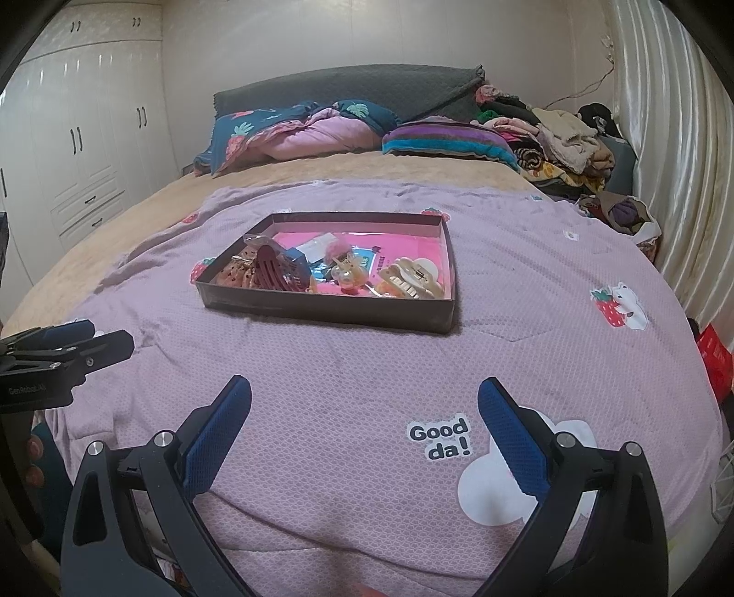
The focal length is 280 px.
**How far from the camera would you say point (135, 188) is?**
176.0cm

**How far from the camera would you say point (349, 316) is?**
28.1cm

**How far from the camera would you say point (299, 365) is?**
24.6cm

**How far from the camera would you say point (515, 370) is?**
22.3cm

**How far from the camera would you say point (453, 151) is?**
106.7cm

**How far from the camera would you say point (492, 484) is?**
15.2cm

